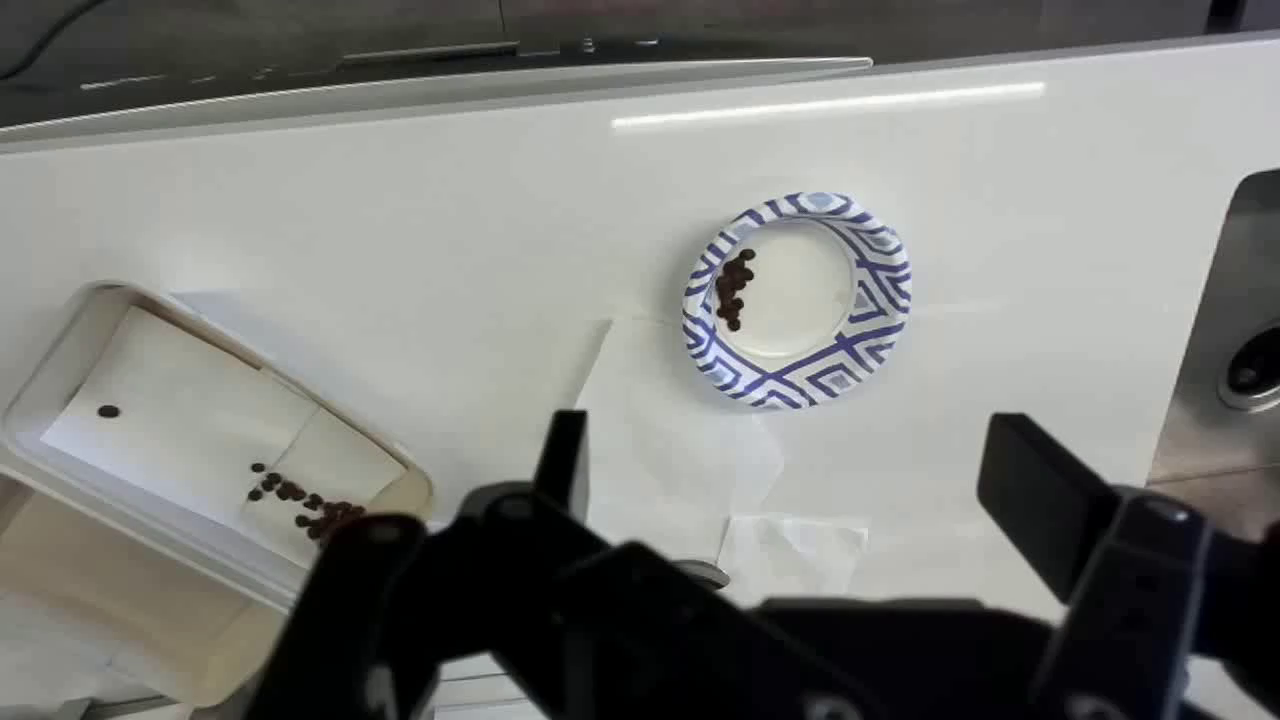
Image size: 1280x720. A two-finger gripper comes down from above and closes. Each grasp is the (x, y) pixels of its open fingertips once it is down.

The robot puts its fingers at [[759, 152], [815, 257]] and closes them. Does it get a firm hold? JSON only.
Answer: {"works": true}

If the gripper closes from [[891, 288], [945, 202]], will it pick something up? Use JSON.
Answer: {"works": false, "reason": "finger_hits_object"}

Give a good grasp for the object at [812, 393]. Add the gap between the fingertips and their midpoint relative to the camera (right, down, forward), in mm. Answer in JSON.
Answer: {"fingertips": [[684, 366], [738, 329]], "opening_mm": 46, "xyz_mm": [47, -10, 511]}

